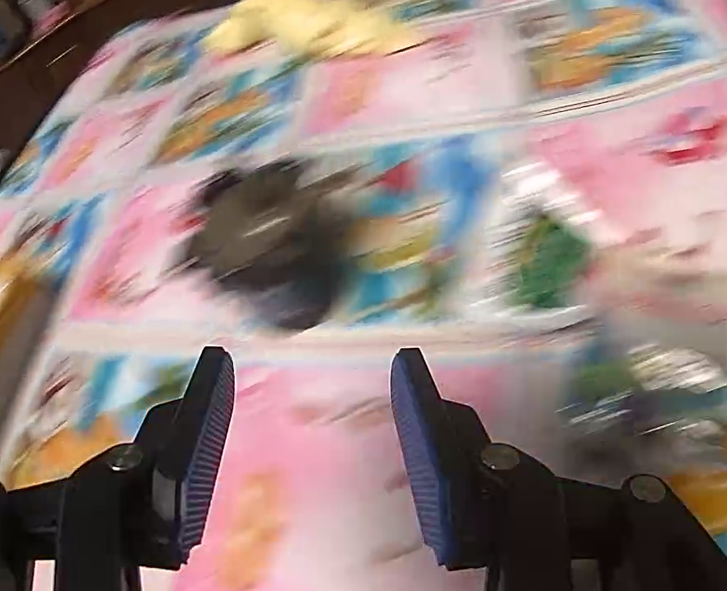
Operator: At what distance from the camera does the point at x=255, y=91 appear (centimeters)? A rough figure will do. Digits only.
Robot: 40
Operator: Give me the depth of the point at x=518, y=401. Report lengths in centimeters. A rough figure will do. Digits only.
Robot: 19
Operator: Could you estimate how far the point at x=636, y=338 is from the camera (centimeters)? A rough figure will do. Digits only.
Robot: 18
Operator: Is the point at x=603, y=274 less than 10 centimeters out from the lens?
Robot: No
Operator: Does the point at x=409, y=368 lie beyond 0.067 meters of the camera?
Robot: Yes
